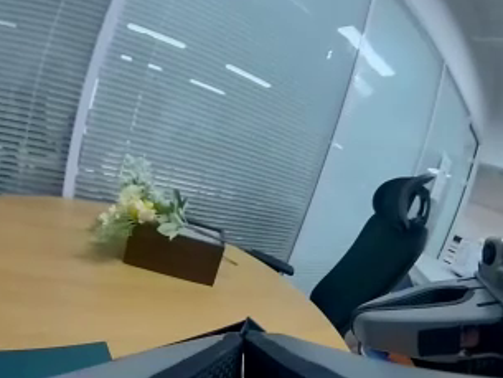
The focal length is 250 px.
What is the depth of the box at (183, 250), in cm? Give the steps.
True size ≈ 18.9 cm
Endpoints: (130, 237), (219, 259)
Apparent size = √((219 − 130)² + (259 − 237)²) = 92 px
Depth = focal length × true size ÷ apparent size = 250 × 18.9 ÷ 92 = 51.4 cm
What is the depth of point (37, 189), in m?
0.708
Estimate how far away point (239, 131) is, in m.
0.972
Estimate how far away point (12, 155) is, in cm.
64.1
